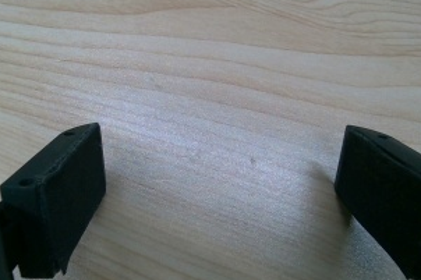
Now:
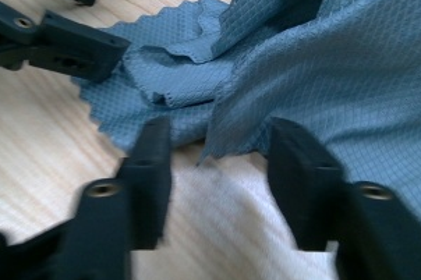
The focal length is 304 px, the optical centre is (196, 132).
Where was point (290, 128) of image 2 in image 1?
on the gripper
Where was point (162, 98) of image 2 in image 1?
out of view
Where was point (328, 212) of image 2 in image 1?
on the gripper
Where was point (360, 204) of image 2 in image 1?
on the gripper
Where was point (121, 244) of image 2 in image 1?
on the gripper
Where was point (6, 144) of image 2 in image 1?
out of view
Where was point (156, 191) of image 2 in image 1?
on the gripper
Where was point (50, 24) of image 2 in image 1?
moved
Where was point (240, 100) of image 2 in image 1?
out of view
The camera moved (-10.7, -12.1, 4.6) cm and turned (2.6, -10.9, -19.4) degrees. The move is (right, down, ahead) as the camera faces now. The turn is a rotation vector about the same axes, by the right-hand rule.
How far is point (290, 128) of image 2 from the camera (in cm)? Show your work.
Same point in image 1: it moves with the camera, so can't triangulate
Estimated depth: about 8.9 cm
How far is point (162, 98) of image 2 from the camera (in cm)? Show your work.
Same point in image 1: out of view, so can't triangulate
Estimated depth: about 12.7 cm
